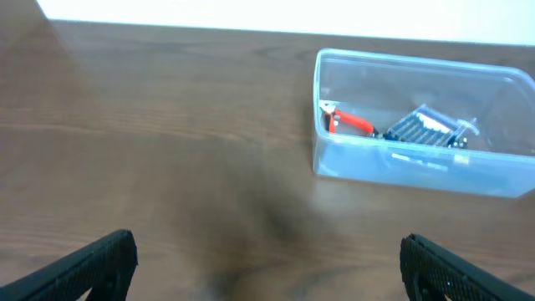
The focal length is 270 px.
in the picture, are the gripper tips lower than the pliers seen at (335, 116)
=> yes
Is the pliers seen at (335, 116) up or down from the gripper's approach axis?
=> down
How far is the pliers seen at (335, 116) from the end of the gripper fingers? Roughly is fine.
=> 38cm
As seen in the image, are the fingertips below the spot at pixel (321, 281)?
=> no
